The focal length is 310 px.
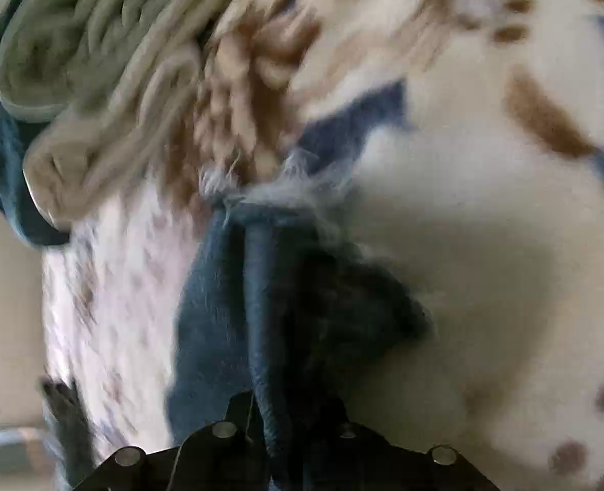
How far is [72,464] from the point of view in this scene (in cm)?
36.9

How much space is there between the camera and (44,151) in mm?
197

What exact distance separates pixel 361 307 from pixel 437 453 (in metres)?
0.047

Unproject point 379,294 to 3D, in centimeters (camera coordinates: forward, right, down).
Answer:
(9.0, 2.3, 1.4)

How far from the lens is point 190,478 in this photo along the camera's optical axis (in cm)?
5.3

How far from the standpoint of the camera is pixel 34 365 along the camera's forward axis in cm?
120.4

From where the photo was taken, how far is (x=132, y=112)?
0.639ft

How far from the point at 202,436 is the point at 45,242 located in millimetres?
612

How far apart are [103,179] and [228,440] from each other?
0.221 meters

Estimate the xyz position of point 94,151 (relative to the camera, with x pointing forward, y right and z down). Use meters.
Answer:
(0.200, -0.162, -0.081)

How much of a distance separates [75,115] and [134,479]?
0.250m

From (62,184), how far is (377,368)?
268mm

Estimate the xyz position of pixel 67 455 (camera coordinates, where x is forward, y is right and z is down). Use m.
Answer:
(0.375, -0.464, 0.395)

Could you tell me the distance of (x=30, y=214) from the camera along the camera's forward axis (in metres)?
0.410

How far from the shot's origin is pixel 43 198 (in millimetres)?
205

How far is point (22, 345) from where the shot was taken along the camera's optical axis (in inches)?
45.16

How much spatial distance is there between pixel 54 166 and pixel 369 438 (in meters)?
0.290

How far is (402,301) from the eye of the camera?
9.0 centimetres
